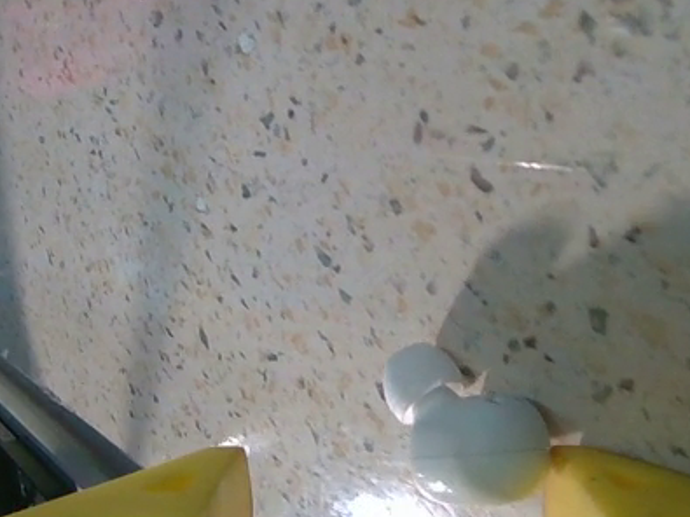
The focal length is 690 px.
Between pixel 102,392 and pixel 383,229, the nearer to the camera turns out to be pixel 383,229.
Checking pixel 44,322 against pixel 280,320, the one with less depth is pixel 280,320.
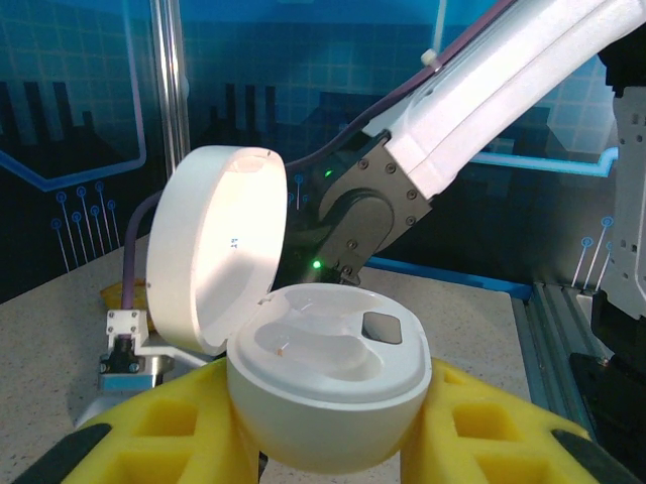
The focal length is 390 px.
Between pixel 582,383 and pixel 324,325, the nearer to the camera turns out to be pixel 324,325.
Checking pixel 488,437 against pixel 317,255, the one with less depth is pixel 488,437.
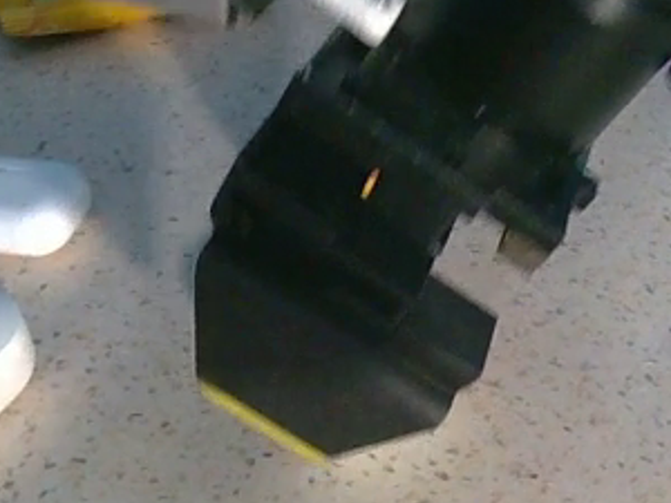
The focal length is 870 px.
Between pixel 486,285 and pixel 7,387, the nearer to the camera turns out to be pixel 7,387.
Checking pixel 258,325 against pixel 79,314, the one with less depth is pixel 258,325.
